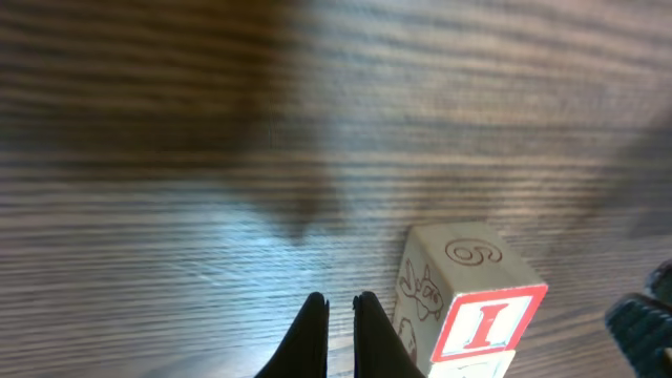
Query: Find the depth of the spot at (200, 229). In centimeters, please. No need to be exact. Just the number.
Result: 10
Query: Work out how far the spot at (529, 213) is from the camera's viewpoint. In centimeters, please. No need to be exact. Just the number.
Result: 12
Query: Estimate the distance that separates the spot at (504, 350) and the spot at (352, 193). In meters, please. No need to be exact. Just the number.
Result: 0.07
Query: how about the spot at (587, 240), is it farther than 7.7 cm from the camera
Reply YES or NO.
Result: YES
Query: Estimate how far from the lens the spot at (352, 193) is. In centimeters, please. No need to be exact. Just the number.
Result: 10
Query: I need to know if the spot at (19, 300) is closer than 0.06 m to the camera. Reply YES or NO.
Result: NO
